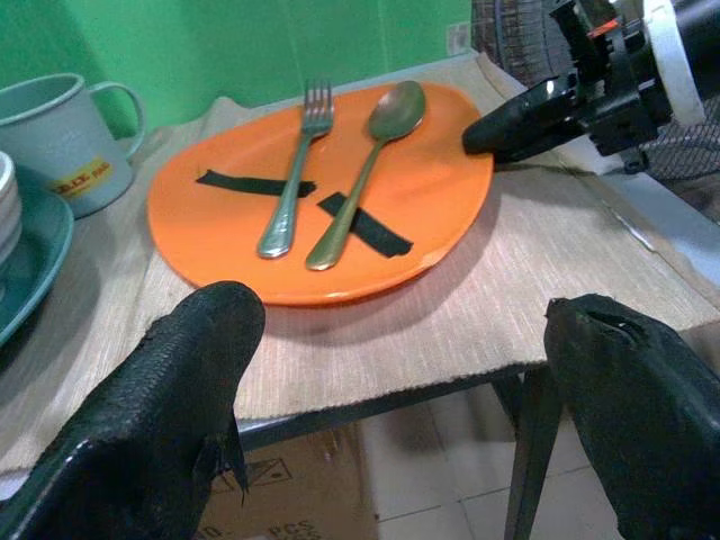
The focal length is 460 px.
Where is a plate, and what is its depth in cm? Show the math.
Position in the image: (451, 191)
Edges: (158, 251), (490, 156)
Apparent span = √((490 − 158)² + (251 − 156)²) = 345 px
Physical span ≈ 19.8 cm
Depth = focal length × physical span / apparent span = 460 × 19.8 / 345 = 26.4 cm
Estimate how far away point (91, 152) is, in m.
0.314
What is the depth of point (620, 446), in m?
0.073
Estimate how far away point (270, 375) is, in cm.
20.1
